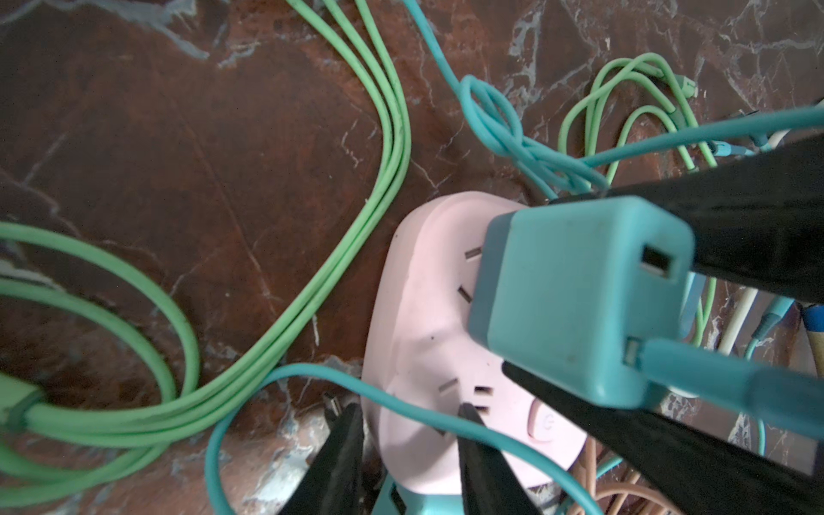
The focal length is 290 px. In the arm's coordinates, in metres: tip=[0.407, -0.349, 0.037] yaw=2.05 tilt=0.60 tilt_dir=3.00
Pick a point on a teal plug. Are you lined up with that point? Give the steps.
Teal plug: at (571, 303)
Where the gripper would land if it went straight down: (407, 423)
Gap right in the picture ≈ 0.021 m
Gap up in the picture ≈ 0.041 m
Picture right, in the arm's axes = (cos(yaw), sin(yaw)) = (cos(2.05), sin(2.05)) = (-0.461, 0.887)
Picture up, in the arm's axes = (-sin(yaw), cos(yaw)) = (-0.887, -0.461)
Move = gap right × picture right + gap up × picture up = 0.021 × (-0.461, 0.887) + 0.041 × (-0.887, -0.461) = (-0.046, 0.000) m
New position = tip + move = (0.407, -0.349) + (-0.046, 0.000) = (0.361, -0.349) m
Distance to move = √((-0.046)² + 0.000²) = 0.046 m
Lined up (within 0.02 m)? 0.046 ≥ 0.02, so no
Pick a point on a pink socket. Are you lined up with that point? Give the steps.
Pink socket: at (419, 321)
Where the gripper would land if it went straight down: (407, 423)
Gap right in the picture ≈ 0.003 m
Gap up in the picture ≈ 0.031 m
Picture right, in the arm's axes = (cos(yaw), sin(yaw)) = (cos(2.05), sin(2.05)) = (-0.461, 0.887)
Picture up, in the arm's axes = (-sin(yaw), cos(yaw)) = (-0.887, -0.461)
Move = gap right × picture right + gap up × picture up = 0.003 × (-0.461, 0.887) + 0.031 × (-0.887, -0.461) = (-0.029, -0.012) m
New position = tip + move = (0.407, -0.349) + (-0.029, -0.012) = (0.378, -0.361) m
Distance to move = √((-0.029)² + (-0.012)²) = 0.031 m
Lined up (within 0.02 m)? 0.031 ≥ 0.02, so no
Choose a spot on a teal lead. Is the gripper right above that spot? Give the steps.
Teal lead: at (735, 385)
Where the gripper would land if it went straight down: (407, 423)
Gap right in the picture ≈ 0.028 m
Gap up in the picture ≈ 0.032 m
Picture right, in the arm's axes = (cos(yaw), sin(yaw)) = (cos(2.05), sin(2.05)) = (-0.461, 0.887)
Picture up, in the arm's axes = (-sin(yaw), cos(yaw)) = (-0.887, -0.461)
Move = gap right × picture right + gap up × picture up = 0.028 × (-0.461, 0.887) + 0.032 × (-0.887, -0.461) = (-0.041, 0.010) m
New position = tip + move = (0.407, -0.349) + (-0.041, 0.010) = (0.366, -0.339) m
Distance to move = √((-0.041)² + 0.010²) = 0.042 m
Lined up (within 0.02 m)? 0.042 ≥ 0.02, so no
